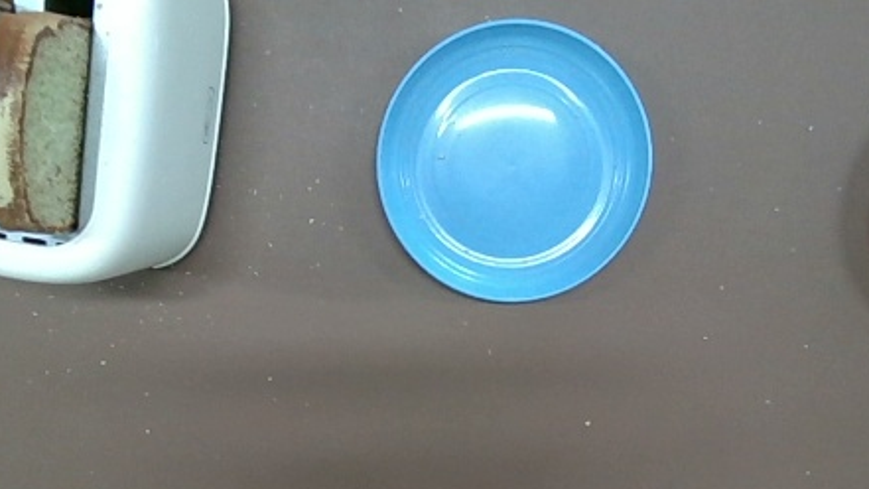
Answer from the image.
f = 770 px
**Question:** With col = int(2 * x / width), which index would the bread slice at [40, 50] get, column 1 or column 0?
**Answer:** Column 0

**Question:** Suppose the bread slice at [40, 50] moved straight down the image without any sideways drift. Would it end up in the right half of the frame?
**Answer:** No

